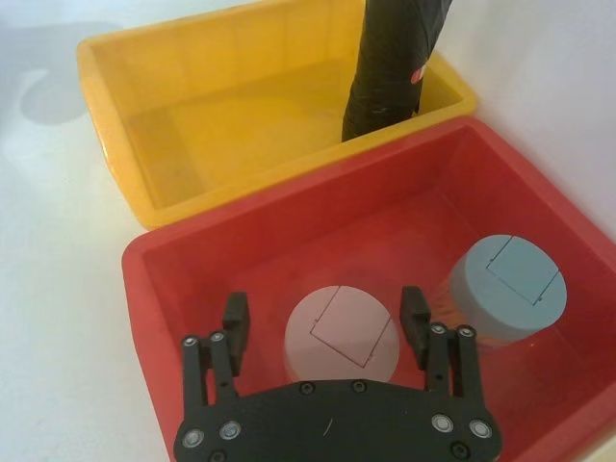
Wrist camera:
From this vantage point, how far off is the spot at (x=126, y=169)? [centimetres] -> about 21.5 centimetres
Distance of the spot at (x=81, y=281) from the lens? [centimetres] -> about 25.2 centimetres
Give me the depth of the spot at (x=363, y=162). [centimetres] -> about 22.7 centimetres
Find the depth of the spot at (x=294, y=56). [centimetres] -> about 35.3 centimetres
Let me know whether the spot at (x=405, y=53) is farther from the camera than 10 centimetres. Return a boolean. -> true
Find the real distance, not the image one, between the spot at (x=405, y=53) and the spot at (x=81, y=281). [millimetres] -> about 251 millimetres
